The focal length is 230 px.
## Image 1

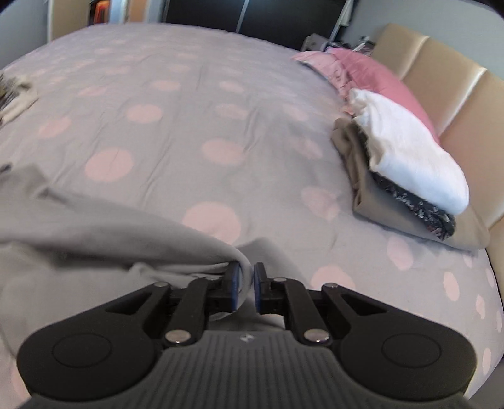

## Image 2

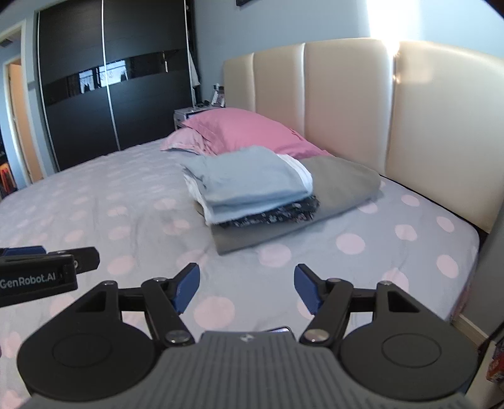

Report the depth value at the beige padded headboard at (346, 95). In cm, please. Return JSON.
{"estimate_cm": 81.9}
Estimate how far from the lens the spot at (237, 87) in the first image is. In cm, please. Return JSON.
{"estimate_cm": 57.6}
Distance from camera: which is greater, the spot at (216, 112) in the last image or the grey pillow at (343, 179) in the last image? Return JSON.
{"estimate": "spot at (216, 112) in the last image"}
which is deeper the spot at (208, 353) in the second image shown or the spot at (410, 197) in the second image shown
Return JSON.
{"estimate": "spot at (410, 197) in the second image shown"}
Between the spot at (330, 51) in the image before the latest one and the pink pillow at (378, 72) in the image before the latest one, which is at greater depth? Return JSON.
{"estimate": "spot at (330, 51) in the image before the latest one"}
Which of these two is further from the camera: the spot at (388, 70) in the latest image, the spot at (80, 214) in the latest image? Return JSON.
{"estimate": "spot at (80, 214) in the latest image"}
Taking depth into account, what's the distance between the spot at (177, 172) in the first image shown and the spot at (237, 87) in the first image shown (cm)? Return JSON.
{"estimate_cm": 38.5}
